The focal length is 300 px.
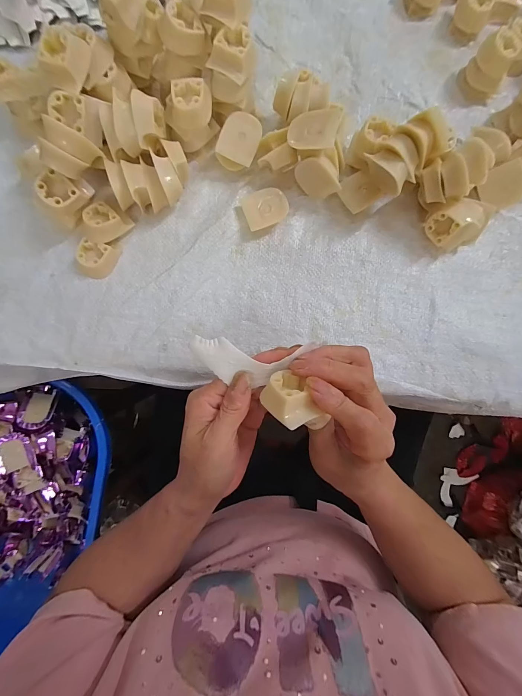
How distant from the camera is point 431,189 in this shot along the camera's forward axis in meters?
0.295

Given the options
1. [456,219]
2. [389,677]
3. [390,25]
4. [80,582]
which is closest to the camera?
[389,677]

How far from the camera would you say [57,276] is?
12.53 inches

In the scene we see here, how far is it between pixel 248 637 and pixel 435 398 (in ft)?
0.902

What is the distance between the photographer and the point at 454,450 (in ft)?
3.388

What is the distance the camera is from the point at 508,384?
0.323 metres

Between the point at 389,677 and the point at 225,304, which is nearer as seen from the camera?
the point at 389,677

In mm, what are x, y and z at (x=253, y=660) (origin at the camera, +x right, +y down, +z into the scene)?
(-5, 203, 193)

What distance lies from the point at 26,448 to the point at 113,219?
318 mm

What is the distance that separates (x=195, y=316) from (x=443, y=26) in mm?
462

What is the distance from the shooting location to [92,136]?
28.1 cm

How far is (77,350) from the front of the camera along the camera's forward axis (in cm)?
31.2

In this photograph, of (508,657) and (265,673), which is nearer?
(265,673)

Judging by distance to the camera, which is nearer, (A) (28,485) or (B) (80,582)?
(B) (80,582)

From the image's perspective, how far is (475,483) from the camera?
104.3 centimetres

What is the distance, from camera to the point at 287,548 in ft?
0.911

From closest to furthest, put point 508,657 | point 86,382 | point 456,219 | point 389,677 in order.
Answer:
point 389,677
point 508,657
point 456,219
point 86,382

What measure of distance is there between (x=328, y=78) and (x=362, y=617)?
53.4 centimetres

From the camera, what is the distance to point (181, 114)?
0.285 meters

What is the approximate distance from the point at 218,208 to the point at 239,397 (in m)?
0.226

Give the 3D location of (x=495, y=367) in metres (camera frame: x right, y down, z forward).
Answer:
(0.256, 0.021, 0.325)

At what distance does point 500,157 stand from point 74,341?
19.08 inches

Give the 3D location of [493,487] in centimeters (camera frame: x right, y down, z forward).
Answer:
(79.0, 47.3, 100.8)
